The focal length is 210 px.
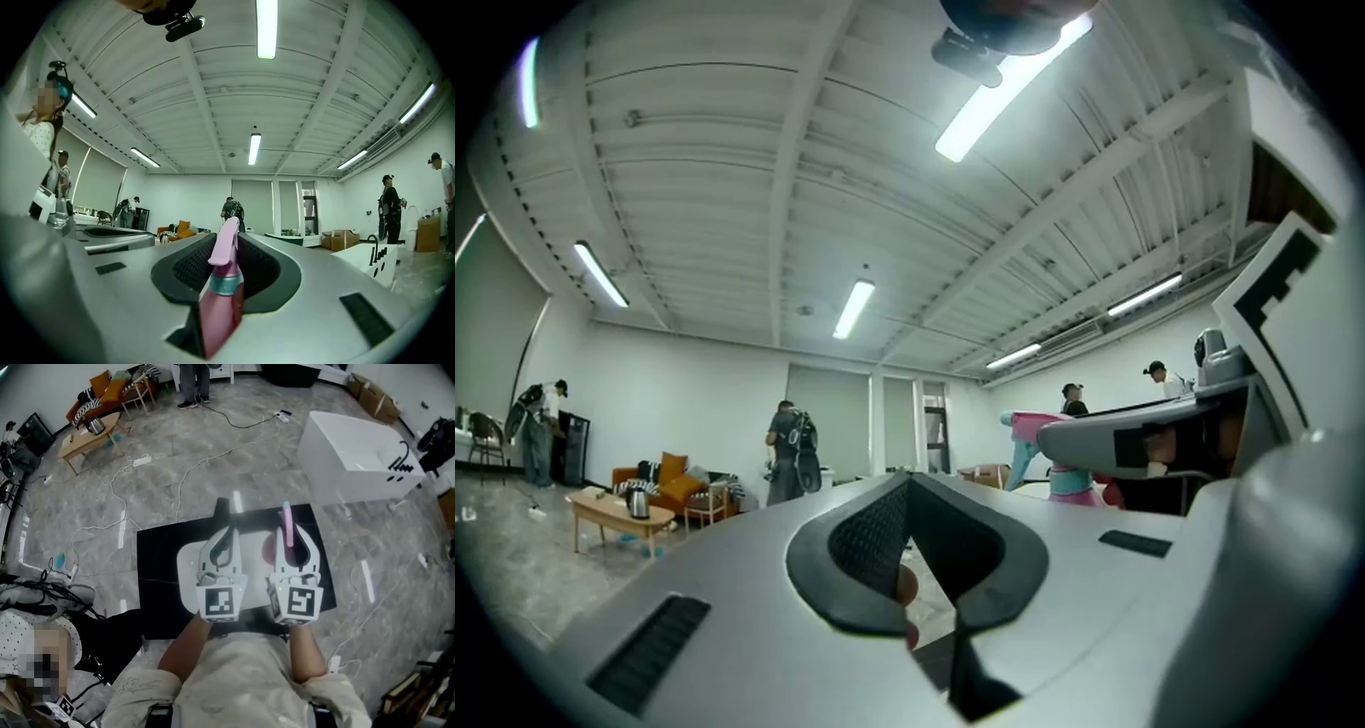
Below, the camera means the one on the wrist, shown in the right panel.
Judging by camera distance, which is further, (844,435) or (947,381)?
(947,381)

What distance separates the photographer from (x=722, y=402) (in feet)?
8.701

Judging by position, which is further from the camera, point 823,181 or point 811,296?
point 811,296

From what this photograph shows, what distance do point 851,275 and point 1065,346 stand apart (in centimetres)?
377.2

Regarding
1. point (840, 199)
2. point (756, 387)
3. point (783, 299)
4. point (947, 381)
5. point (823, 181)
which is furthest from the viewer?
point (947, 381)

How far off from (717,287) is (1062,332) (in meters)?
5.425

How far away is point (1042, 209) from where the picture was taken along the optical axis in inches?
55.18

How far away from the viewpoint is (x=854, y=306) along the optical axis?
2177mm

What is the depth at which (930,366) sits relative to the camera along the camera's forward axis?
4668 mm

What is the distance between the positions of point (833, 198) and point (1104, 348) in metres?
4.795

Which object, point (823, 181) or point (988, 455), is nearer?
point (823, 181)

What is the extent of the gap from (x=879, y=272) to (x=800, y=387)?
2457 mm

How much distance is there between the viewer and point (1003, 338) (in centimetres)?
370.2

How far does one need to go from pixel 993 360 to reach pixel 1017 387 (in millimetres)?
1093

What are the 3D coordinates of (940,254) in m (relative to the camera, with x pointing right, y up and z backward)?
(0.310, 1.120, -2.025)

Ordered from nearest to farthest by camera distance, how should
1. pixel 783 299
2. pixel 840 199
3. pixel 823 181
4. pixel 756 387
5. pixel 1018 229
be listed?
pixel 823 181
pixel 840 199
pixel 1018 229
pixel 783 299
pixel 756 387

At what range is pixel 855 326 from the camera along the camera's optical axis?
3221 millimetres

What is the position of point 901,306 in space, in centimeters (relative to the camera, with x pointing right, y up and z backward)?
(-10.5, 79.0, -280.8)

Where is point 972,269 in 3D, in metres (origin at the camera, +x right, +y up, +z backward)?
(0.662, 1.030, -2.140)

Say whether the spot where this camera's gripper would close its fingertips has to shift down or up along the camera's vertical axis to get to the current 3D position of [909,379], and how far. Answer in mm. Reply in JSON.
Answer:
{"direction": "down", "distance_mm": 249}

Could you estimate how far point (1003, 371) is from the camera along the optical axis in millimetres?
5044

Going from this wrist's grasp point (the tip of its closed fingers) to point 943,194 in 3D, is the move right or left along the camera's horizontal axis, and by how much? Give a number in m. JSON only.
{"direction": "right", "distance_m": 0.254}

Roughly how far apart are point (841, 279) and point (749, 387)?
92.21 inches

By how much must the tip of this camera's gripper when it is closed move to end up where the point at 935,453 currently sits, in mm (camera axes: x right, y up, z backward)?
(580, -1915, -4479)

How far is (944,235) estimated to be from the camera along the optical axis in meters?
1.792

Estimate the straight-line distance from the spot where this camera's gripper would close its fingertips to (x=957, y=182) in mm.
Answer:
1920

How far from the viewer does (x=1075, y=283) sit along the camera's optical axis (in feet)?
7.657
